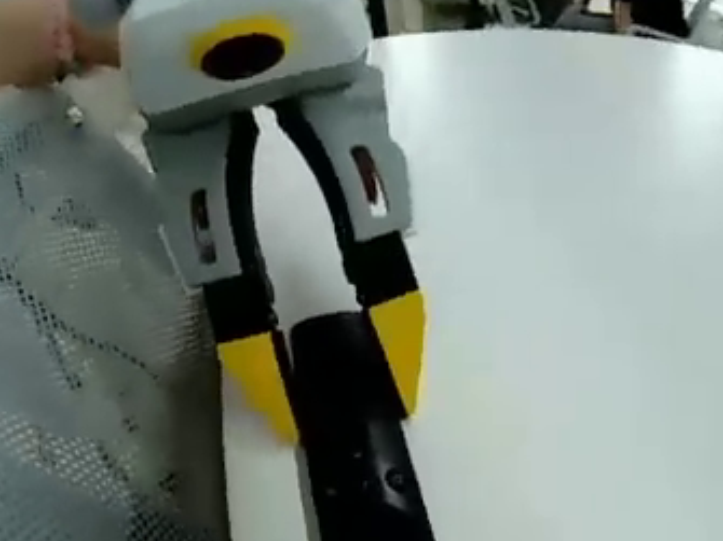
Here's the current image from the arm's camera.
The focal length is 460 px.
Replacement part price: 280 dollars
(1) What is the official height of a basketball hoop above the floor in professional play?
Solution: The official height of a basketball hoop is 10 feet, or about 3.05 metres.
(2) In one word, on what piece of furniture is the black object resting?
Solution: Table
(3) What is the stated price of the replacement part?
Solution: The stated price of the replacement part is 280 dollars.
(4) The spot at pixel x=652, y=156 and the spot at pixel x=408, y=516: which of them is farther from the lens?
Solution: I'd go with the spot at pixel x=652, y=156.
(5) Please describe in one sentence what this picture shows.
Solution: A gripper with yellow-tipped jaws is positioned around a long black object on a white table, with grey mesh material on the left.
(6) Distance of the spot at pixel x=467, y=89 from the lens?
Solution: 43.8 cm.
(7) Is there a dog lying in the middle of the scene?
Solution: No, there is no dog.
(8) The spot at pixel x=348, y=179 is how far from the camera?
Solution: 16.0 cm or so.
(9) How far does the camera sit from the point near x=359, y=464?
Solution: Around 14.9 cm.
